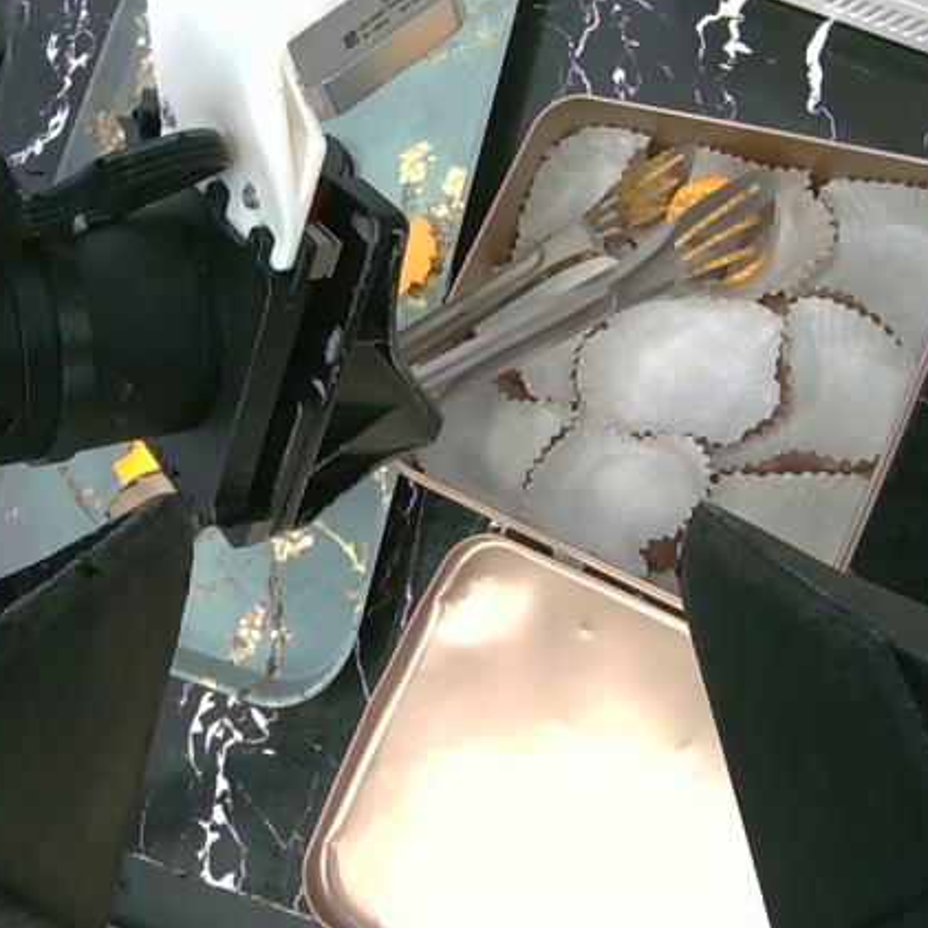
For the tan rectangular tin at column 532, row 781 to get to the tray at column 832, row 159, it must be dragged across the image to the right.
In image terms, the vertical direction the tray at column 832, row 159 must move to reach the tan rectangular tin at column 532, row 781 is down.
